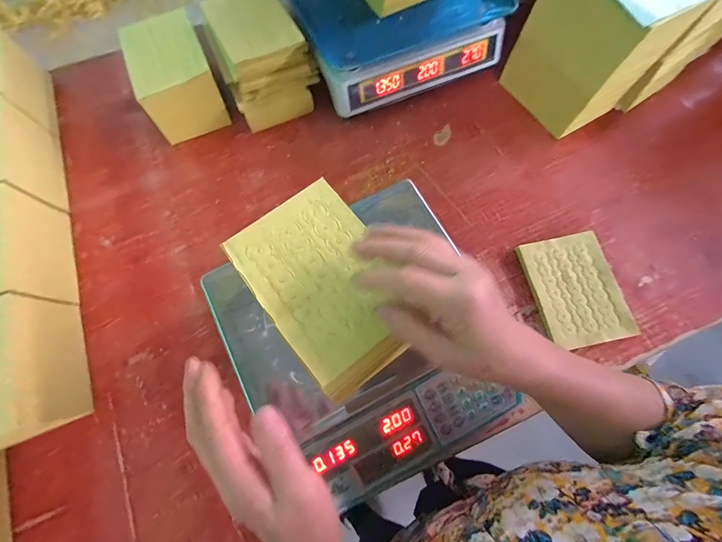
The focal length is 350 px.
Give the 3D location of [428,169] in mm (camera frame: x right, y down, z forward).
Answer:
(114, -171, 579)

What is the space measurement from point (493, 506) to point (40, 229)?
652 mm

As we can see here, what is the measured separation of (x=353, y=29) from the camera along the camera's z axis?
556 millimetres

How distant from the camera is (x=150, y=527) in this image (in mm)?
423

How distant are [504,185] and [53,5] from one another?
2.613m

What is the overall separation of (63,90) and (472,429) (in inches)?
35.86

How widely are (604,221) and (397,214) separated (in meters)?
0.353

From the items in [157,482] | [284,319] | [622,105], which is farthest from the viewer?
[622,105]

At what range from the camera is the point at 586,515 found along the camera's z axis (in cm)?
23.6

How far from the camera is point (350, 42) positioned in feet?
1.786

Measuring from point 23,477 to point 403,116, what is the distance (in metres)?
0.759

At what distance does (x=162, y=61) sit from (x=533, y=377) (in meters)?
0.649

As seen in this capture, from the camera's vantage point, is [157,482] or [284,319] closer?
[284,319]

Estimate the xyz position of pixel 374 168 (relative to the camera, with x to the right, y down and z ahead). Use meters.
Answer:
(0.023, -0.172, 0.582)

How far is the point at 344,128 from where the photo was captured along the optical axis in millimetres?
604

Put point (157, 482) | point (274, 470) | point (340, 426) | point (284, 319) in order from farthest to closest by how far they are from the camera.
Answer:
point (157, 482) → point (340, 426) → point (284, 319) → point (274, 470)

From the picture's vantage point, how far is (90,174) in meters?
0.589

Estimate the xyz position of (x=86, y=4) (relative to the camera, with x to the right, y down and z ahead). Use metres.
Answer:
(-1.469, -1.430, 1.852)

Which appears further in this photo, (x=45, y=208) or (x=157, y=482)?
(x=45, y=208)

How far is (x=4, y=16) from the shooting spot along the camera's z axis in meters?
1.856

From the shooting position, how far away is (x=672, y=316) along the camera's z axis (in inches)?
19.19

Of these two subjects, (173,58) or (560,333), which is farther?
(173,58)

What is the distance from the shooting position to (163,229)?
1.809ft
